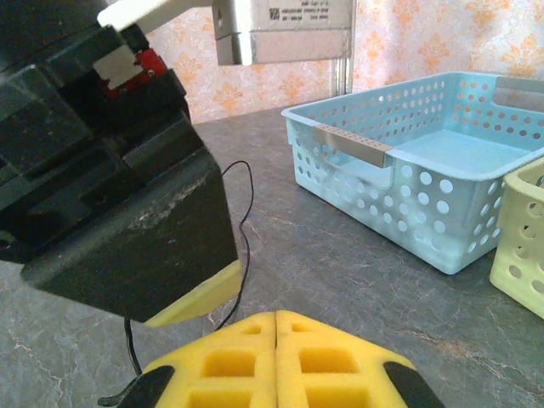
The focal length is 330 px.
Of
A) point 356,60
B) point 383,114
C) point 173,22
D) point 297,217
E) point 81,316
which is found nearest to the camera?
point 81,316

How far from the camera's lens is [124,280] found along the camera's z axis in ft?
0.320

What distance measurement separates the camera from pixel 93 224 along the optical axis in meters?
0.092

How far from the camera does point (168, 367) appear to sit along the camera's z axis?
6.4 centimetres

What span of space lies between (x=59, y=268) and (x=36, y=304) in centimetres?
20.6

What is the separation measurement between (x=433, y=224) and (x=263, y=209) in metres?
0.164

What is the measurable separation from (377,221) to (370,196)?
0.022m

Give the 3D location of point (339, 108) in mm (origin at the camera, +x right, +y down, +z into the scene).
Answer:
(72, -104, 372)

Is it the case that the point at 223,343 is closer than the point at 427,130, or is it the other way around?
the point at 223,343

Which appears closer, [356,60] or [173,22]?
[173,22]

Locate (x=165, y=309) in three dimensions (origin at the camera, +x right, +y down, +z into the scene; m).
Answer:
(-0.037, 0.036, 0.111)

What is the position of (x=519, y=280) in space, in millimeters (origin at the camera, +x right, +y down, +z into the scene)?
(151, 49, 204)

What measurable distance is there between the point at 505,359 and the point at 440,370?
3.7cm

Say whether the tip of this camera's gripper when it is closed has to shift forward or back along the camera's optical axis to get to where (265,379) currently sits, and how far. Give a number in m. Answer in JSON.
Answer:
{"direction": "back", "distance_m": 0.034}

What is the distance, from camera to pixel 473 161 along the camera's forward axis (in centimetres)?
38.7

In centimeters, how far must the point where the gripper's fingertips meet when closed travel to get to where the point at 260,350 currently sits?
2.5

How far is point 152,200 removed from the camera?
0.092 metres

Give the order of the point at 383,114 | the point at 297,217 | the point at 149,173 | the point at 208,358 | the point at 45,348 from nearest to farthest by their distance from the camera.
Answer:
the point at 208,358
the point at 149,173
the point at 45,348
the point at 297,217
the point at 383,114

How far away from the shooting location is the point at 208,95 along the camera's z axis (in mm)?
634

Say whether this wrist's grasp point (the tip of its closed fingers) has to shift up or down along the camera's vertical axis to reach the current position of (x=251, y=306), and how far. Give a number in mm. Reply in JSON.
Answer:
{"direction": "down", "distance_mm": 37}

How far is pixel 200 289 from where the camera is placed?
11.2 centimetres

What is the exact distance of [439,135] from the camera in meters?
0.460

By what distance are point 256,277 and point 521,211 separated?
174 millimetres

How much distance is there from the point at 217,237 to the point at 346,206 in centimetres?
21.4

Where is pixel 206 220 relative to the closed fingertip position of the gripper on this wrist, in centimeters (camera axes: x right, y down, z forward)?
(-2.1, -2.9, 0.7)

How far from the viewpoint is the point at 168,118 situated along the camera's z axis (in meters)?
0.096

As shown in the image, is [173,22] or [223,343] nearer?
[223,343]
